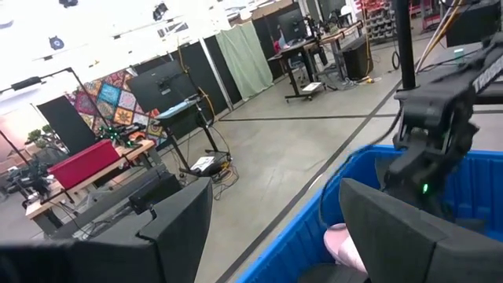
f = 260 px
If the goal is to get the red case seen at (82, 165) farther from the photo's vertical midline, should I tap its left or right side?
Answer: right
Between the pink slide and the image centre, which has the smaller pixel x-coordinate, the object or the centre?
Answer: the centre
